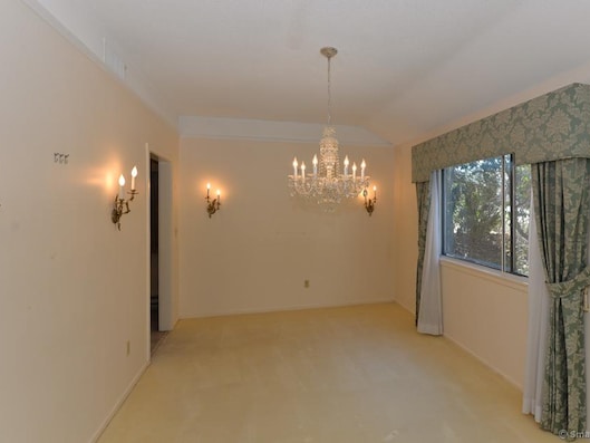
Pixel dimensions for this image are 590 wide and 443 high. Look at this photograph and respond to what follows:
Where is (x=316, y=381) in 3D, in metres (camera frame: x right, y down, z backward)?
(0.20, 1.47, -3.26)

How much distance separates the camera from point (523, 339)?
2989 mm

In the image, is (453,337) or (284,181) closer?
(453,337)

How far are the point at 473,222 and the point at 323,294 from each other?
2.59 m

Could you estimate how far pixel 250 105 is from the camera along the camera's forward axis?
4.54 m

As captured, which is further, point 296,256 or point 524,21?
point 296,256

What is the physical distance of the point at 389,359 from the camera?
12.0 ft

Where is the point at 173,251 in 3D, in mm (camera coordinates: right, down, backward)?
(-1607, 402, -4835)

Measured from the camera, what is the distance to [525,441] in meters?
2.32

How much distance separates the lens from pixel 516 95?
3014mm

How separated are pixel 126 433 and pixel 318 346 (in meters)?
2.07

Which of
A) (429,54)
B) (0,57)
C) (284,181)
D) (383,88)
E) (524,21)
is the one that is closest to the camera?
(0,57)

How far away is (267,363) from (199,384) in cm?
71

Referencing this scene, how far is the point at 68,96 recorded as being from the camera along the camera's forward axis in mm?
2219

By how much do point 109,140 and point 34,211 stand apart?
105 centimetres

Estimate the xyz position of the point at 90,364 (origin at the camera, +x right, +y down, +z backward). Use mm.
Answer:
(-1390, 978, -2523)

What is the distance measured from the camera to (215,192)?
5.27 metres

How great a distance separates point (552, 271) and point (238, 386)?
2.74 meters

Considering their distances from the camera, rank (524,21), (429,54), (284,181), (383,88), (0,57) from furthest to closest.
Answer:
(284,181), (383,88), (429,54), (524,21), (0,57)

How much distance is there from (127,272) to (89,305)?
73cm

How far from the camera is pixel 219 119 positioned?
5230 millimetres

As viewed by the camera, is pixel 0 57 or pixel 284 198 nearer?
pixel 0 57

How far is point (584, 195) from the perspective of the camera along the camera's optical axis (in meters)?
2.32
